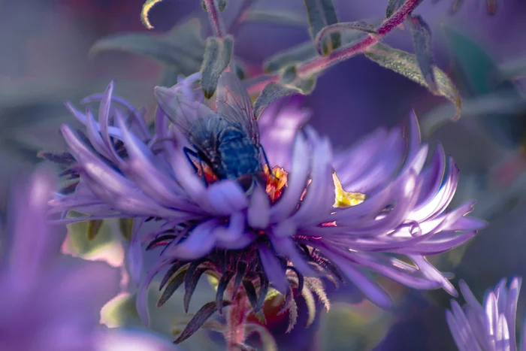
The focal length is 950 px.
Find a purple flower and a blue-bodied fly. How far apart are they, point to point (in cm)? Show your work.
Purple flower: pixel (276, 215), depth ≈ 7.1 cm
Blue-bodied fly: pixel (220, 131), depth ≈ 8.2 cm
Difference across the image ≈ 0.8 cm
Depth difference = 8.2 − 7.1 = 1.1 cm
Total distance = √(difference across the image² + depth difference²) = √(0.8² + 1.1²) = 1.4 cm
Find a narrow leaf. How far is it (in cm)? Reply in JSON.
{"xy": [414, 71], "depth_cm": 8.7}
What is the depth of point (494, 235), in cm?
11.4
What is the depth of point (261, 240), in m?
0.073
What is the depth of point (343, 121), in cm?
12.7
